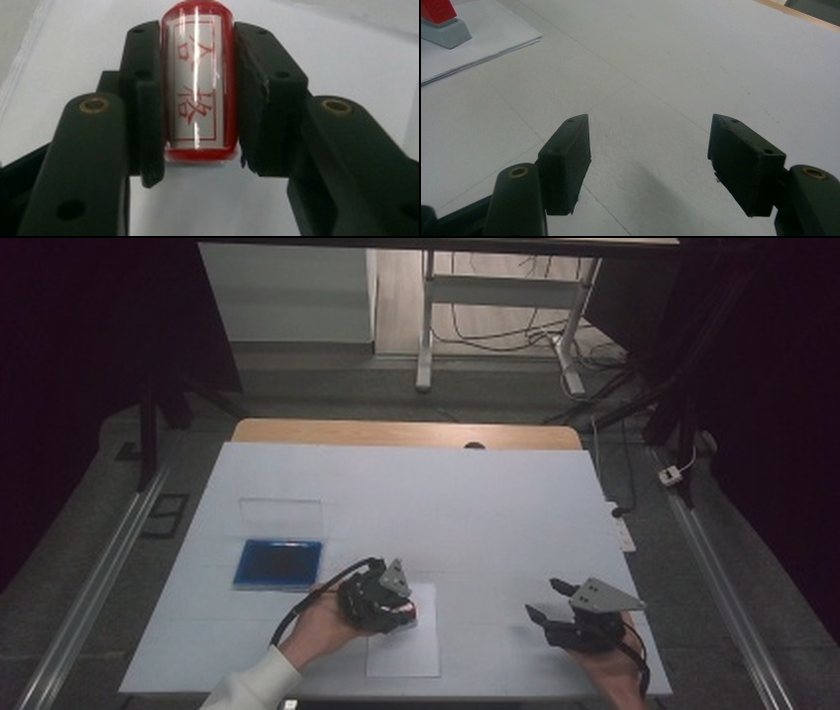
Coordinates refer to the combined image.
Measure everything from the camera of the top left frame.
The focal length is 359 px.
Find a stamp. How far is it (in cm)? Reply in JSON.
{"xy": [198, 86], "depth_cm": 10.1}
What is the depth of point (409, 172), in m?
0.060
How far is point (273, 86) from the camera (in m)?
0.081
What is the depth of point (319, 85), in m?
0.142
